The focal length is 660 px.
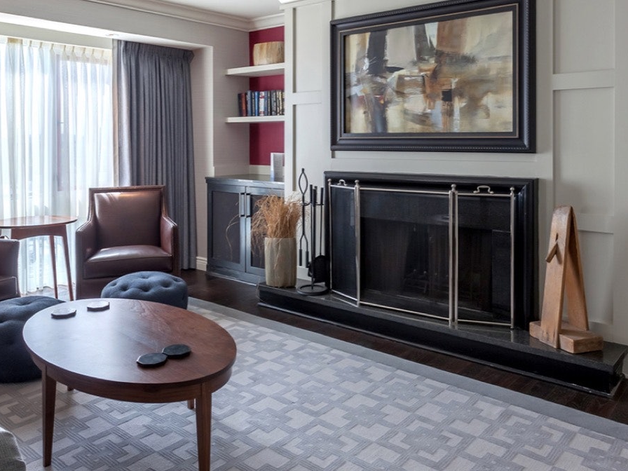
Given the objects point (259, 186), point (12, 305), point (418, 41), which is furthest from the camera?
point (259, 186)

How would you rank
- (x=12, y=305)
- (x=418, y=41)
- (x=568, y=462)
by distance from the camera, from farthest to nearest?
(x=418, y=41) > (x=12, y=305) > (x=568, y=462)

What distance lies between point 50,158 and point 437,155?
9.93ft

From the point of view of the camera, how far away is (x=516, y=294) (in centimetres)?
351

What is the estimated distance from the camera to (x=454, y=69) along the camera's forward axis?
3729 millimetres

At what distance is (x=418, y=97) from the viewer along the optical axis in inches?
154

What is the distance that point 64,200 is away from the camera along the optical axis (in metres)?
5.23

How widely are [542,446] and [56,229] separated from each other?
3426 mm

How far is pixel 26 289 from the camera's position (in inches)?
197

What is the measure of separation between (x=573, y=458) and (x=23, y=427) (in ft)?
7.00

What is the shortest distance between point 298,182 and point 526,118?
1715mm

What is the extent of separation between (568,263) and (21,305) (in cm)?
266

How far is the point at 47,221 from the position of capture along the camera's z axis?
14.7 feet

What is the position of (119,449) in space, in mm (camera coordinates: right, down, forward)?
(-731, 804, 2459)

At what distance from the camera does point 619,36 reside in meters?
3.13

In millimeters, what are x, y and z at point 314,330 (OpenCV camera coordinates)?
(1, 584, 4052)

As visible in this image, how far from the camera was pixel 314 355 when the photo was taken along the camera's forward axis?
3561 mm

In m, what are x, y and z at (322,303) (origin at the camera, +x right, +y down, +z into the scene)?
(0.05, 0.43, 4.20)

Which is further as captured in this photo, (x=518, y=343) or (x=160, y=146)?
(x=160, y=146)

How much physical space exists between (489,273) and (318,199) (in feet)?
4.42

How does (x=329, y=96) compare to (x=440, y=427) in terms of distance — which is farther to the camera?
(x=329, y=96)

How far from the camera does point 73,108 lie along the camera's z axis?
521 centimetres

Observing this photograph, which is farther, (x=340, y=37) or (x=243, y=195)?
(x=243, y=195)
